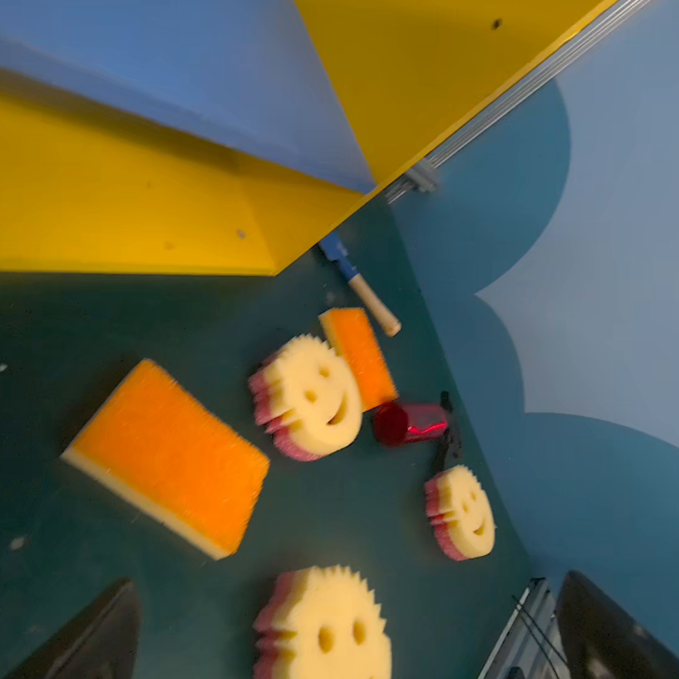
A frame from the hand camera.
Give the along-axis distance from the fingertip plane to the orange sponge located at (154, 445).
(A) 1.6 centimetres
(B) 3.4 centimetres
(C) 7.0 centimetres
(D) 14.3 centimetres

D

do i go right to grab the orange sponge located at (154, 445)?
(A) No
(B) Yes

A

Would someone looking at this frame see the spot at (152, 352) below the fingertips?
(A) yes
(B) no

B

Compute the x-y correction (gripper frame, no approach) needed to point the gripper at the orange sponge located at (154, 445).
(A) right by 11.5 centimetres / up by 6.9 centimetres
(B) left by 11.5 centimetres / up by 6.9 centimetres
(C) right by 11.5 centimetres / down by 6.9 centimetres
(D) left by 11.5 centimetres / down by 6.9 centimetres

D

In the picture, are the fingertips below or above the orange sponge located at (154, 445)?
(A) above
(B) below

B

